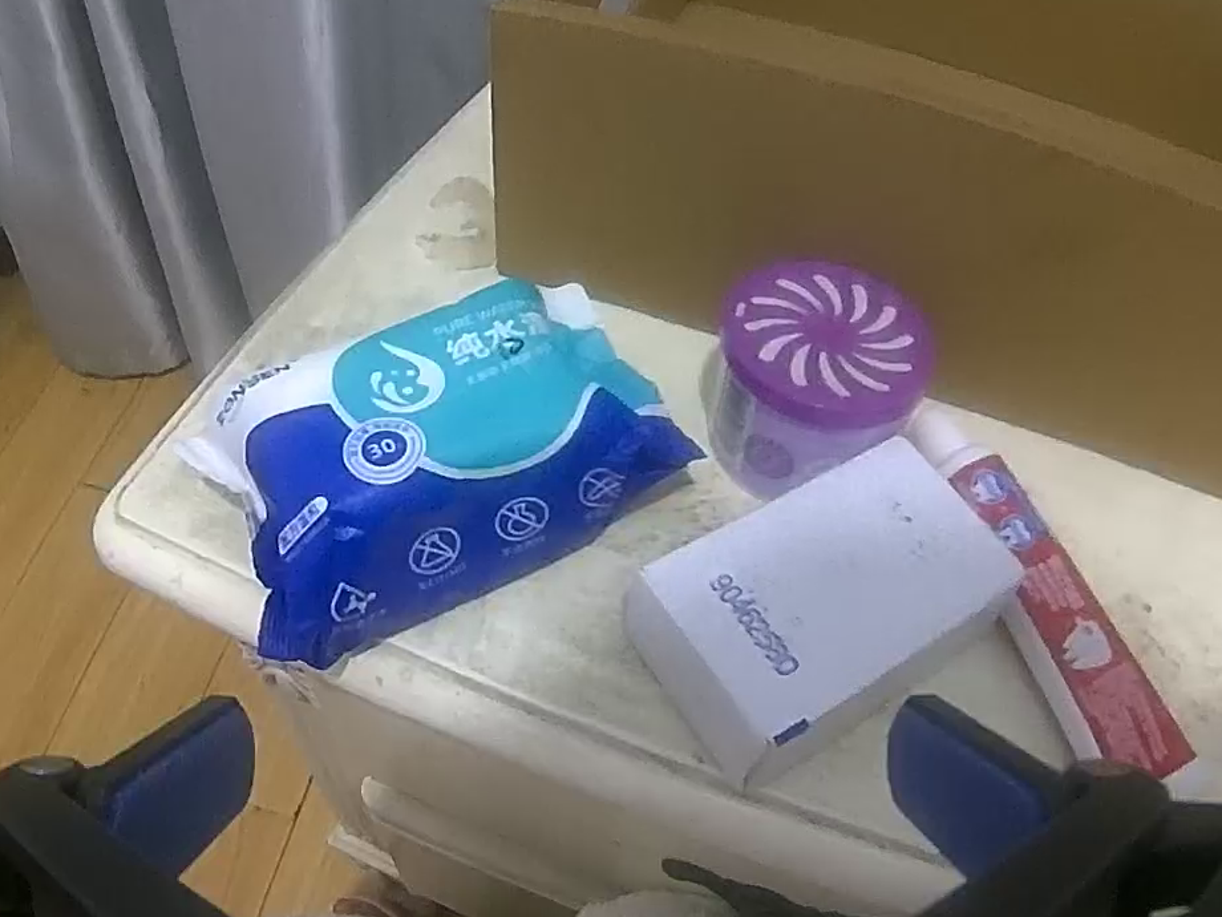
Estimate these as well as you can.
Distance between the wet wipes pack at [417, 464] and the cardboard box at [786, 122] please Just about 156 millimeters.
what is distance of the cardboard box at [786, 122] to the camera Estimated at 296 millimeters.
Length of the wet wipes pack at [417, 464] (longest side)? 124 millimeters or so.
Quick one: depth of the wet wipes pack at [417, 464]? The wet wipes pack at [417, 464] sits about 268 millimeters away.
Work out how far the purple-lidded jar is from the camera's viewpoint. I'd estimate 307 millimeters.
Estimate depth: the toothpaste tube at [1111, 716]. Approximately 267 millimeters.
how wide the wet wipes pack at [417, 464] is? 85 millimeters or so.
